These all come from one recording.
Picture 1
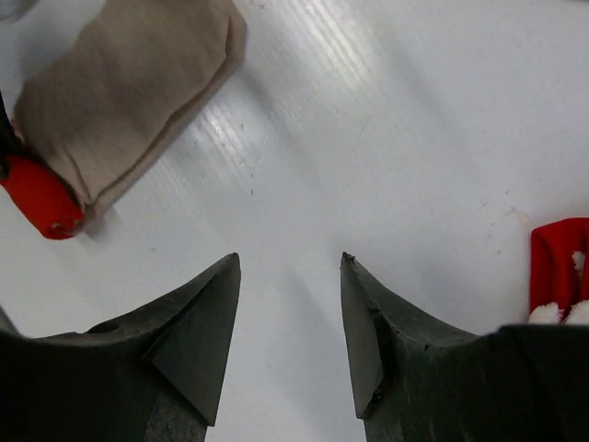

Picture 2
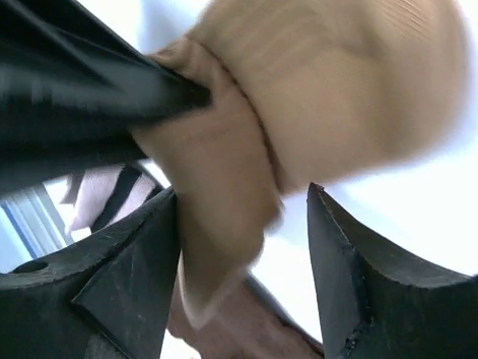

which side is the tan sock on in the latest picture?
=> Right.
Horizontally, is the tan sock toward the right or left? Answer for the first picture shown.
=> Left.
